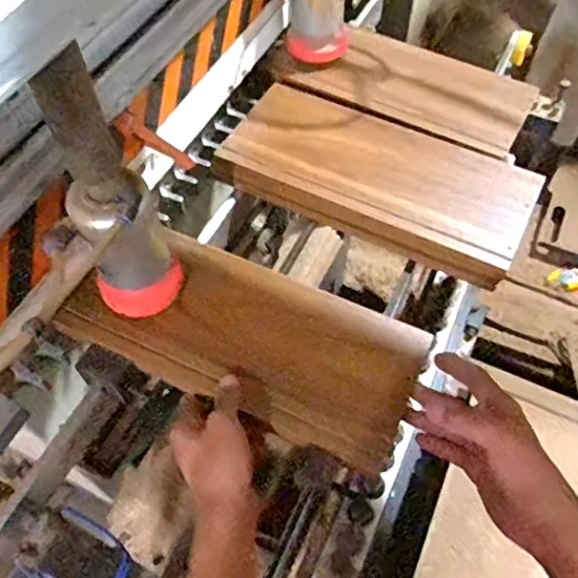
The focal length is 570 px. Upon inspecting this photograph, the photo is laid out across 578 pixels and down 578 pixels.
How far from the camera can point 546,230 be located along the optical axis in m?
1.816

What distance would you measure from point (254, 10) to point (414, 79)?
227mm

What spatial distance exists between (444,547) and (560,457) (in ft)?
1.378

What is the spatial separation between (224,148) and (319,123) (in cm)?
11.7

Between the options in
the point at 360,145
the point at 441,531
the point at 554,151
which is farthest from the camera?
the point at 554,151

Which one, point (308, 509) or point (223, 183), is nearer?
point (308, 509)

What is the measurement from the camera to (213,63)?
656 millimetres

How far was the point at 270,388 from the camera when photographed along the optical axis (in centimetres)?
59.3

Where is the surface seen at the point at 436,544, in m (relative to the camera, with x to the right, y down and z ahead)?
(0.272, 0.472, 1.050)

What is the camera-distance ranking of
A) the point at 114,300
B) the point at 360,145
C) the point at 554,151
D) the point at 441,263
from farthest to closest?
the point at 554,151 > the point at 360,145 > the point at 441,263 > the point at 114,300

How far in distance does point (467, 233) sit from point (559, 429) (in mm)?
880

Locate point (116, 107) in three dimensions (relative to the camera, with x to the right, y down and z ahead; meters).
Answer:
(-0.153, -0.162, 0.506)

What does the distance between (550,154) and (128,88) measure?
157.8 cm

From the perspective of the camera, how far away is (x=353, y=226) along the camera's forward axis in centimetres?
63.3

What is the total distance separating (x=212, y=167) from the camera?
0.687m

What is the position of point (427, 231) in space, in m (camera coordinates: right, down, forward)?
(0.147, -0.061, 0.601)

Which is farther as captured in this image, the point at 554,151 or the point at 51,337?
the point at 554,151

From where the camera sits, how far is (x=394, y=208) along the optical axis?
2.032ft

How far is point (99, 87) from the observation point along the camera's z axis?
483 mm

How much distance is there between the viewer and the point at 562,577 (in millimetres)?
396

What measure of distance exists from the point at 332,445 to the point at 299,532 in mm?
91

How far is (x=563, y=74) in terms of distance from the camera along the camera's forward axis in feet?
5.188

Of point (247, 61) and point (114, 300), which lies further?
point (247, 61)
